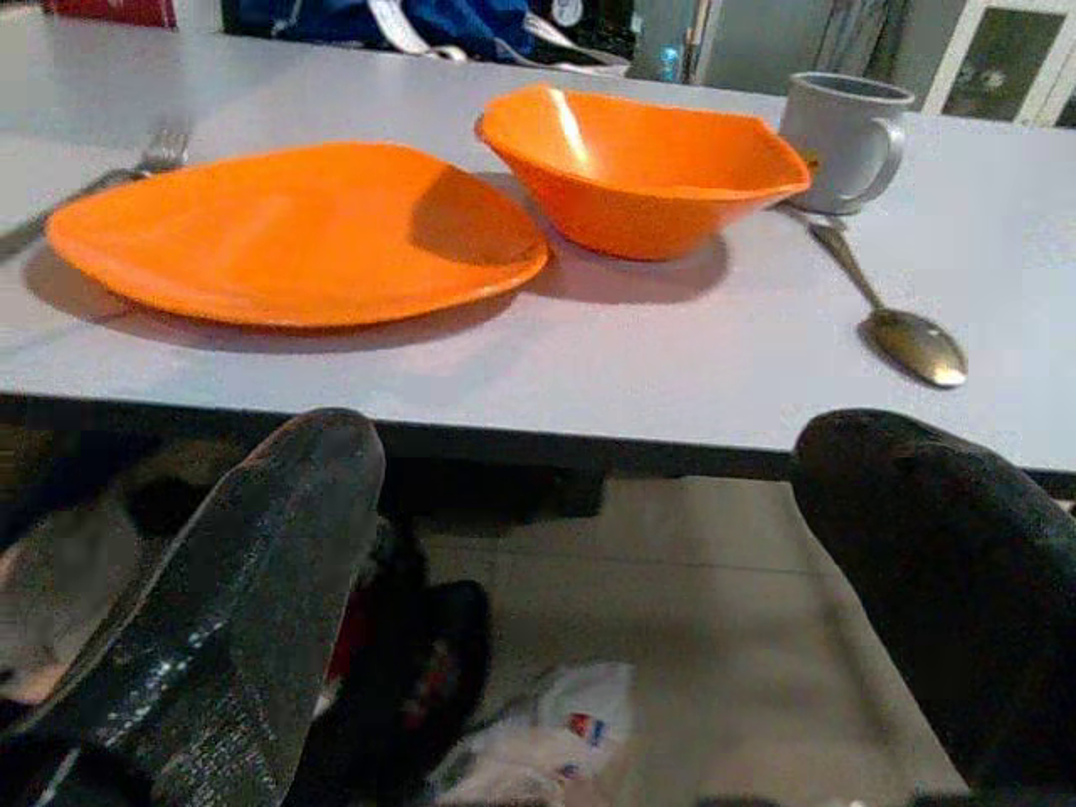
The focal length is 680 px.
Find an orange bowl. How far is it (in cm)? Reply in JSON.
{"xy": [712, 172], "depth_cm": 42.4}
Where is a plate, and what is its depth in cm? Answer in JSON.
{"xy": [333, 234], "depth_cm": 35.0}
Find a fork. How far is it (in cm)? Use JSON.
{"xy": [165, 152], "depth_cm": 40.5}
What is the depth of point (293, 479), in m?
0.074
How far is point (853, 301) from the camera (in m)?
0.357
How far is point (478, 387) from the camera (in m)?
0.256
